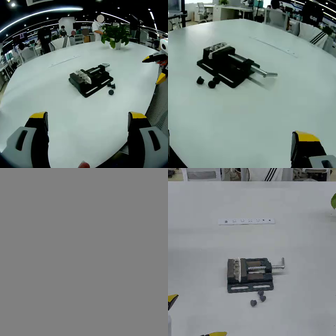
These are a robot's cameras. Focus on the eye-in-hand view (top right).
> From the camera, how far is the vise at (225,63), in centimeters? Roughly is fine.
29
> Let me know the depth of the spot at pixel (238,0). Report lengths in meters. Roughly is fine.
4.96
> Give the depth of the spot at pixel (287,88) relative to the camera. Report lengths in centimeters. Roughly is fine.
31
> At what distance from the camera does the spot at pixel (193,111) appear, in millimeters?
190
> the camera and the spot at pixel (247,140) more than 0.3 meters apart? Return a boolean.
False
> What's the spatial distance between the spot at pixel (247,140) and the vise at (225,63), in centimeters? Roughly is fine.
20
